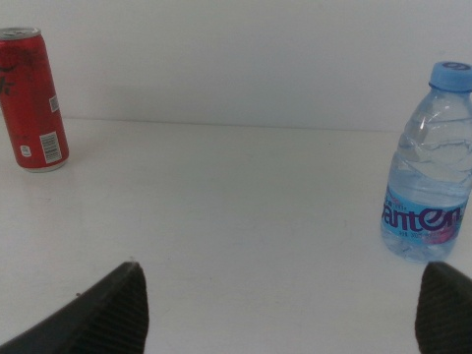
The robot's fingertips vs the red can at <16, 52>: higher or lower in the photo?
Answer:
Lower
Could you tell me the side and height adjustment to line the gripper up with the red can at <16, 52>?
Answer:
Left: 248 millimeters and up: 37 millimeters
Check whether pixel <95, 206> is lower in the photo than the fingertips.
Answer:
No
